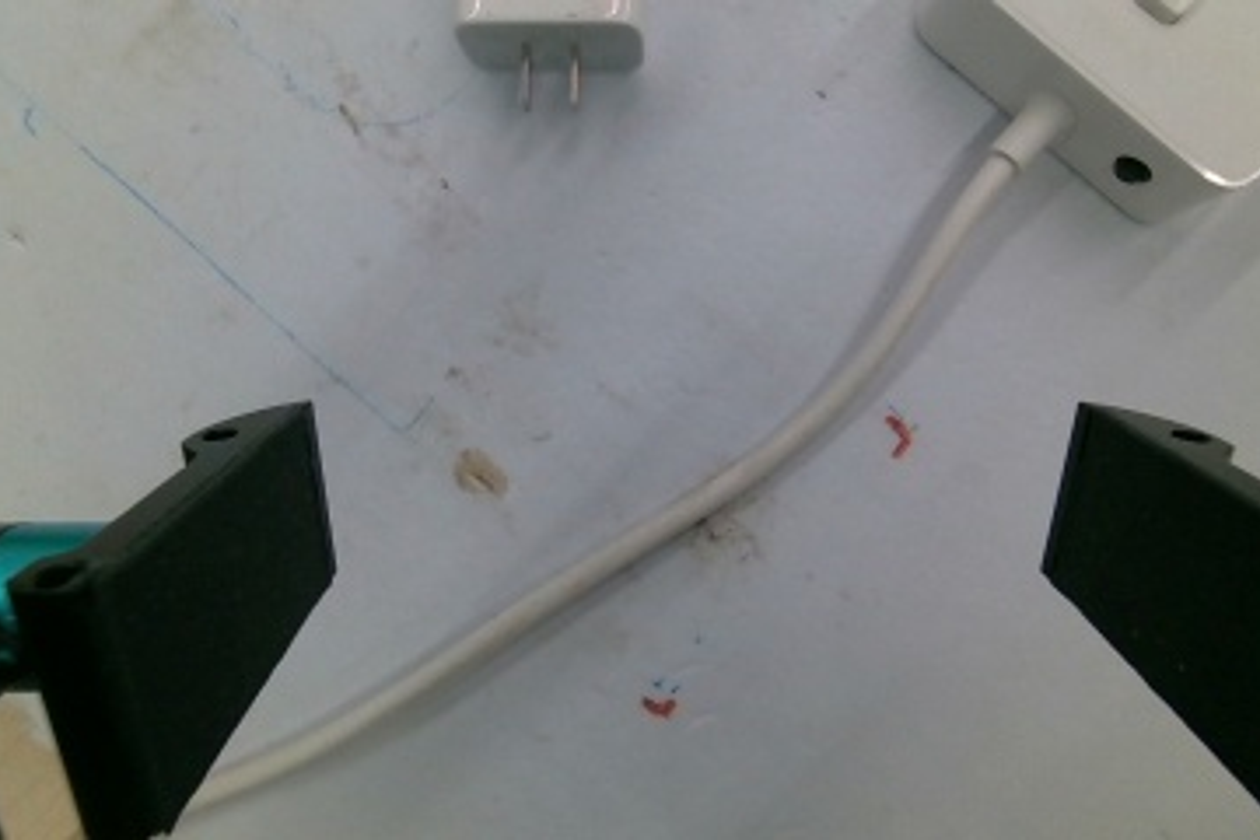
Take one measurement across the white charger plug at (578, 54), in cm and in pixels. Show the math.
Physical span ≈ 4.6 cm
Opposite edges: (467, 54), (642, 54)
Span in pixels = 642 - 467 = 175 px
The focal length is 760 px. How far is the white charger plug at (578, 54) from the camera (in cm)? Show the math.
Distance = focal length * physical span / span in pixels = 760 * 4.6 / 175 = 20.0 cm
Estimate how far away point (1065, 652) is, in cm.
19.8
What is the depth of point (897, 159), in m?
0.202
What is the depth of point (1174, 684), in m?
0.081
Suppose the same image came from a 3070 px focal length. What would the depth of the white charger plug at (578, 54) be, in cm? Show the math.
Distance = focal length * physical span / span in pixels = 3070 * 4.6 / 175 = 80.7 cm
